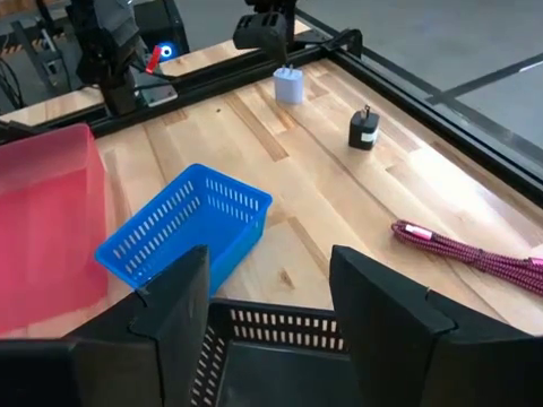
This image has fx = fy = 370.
Looking through the camera, pixel (425, 27) is about 2.58 metres away.
The estimated depth of pixel (485, 297) from the camera is 0.35 metres.
The camera is separated from pixel (350, 76) by 0.62 metres.
